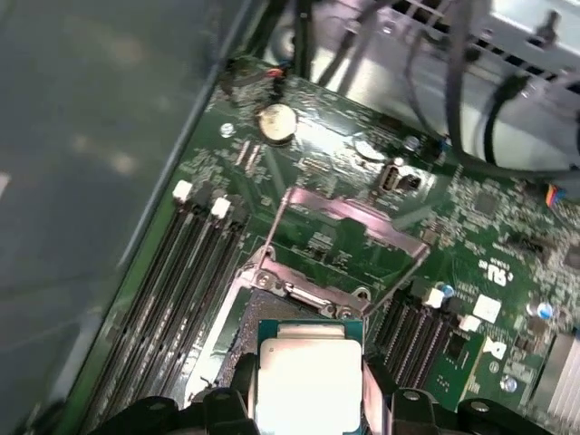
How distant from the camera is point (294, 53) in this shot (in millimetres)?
209

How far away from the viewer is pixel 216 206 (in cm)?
17.5

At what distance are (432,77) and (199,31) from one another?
0.139 metres

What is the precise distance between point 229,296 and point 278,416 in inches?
2.55

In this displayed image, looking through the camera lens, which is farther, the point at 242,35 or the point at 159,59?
the point at 242,35

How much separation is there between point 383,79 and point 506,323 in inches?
6.12

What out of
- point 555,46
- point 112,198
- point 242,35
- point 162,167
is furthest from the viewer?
point 242,35

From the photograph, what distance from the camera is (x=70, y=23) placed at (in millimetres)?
85

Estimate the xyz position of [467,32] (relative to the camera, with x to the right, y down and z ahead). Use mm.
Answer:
(65, -70, 130)

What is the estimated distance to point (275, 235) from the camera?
0.633 ft

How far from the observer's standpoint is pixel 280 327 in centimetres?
15.2

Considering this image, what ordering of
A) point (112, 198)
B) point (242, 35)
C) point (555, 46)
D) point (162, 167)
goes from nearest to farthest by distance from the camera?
point (555, 46), point (112, 198), point (162, 167), point (242, 35)

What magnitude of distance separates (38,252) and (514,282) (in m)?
0.222

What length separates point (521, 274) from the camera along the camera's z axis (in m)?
0.197

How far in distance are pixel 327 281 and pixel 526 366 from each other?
0.119 m

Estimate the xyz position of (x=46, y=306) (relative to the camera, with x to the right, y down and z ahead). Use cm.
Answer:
(-9.0, 3.1, 13.2)

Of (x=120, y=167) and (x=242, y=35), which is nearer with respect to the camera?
(x=120, y=167)

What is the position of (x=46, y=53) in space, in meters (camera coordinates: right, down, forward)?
(-0.056, -0.039, 0.082)

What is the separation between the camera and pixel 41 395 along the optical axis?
6.41 inches

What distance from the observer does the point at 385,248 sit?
19.5cm

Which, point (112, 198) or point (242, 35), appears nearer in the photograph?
point (112, 198)

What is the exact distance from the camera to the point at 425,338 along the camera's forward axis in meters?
0.188

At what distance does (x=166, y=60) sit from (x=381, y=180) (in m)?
0.120
